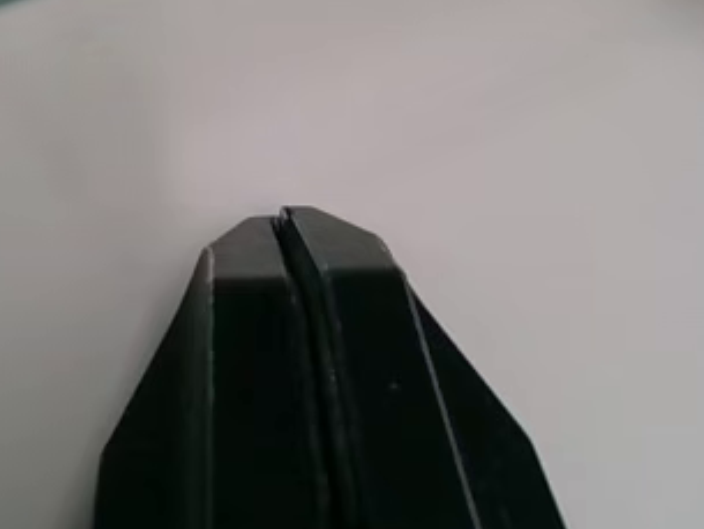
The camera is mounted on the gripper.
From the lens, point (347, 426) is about six centimetres away.
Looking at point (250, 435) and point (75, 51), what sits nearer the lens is point (250, 435).
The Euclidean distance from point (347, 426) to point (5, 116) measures six centimetres.
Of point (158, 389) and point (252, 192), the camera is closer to point (158, 389).
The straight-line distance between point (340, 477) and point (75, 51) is seven centimetres.
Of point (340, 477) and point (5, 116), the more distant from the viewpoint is point (5, 116).
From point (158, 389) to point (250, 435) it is one centimetre.
